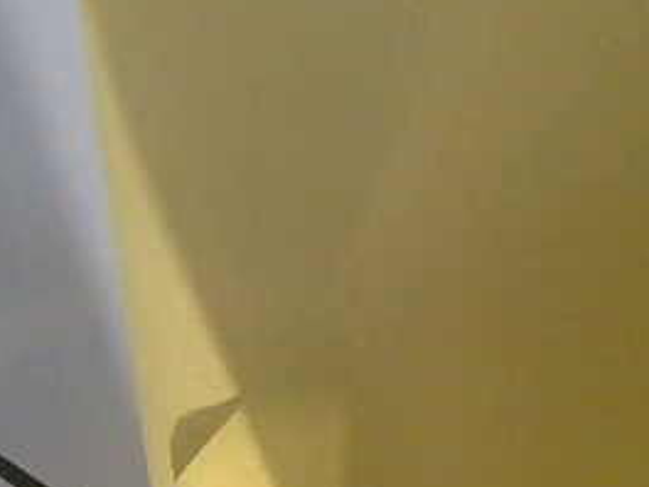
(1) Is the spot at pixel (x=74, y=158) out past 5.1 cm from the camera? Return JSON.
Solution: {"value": true}
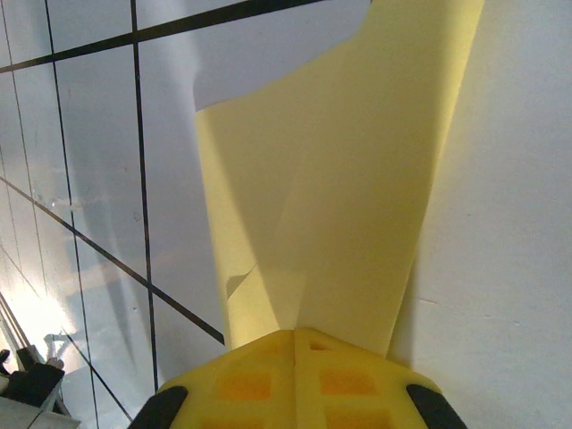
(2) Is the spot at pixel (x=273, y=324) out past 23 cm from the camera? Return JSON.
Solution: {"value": false}
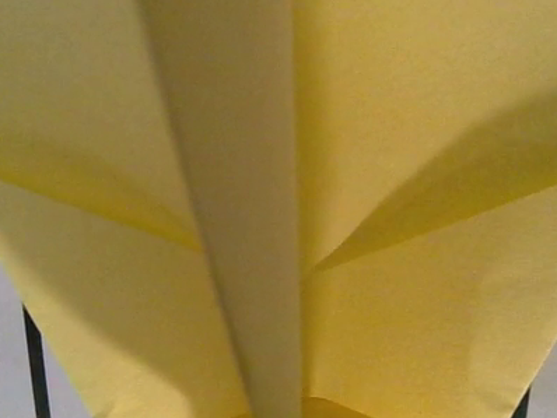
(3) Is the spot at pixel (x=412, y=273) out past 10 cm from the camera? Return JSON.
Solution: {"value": false}
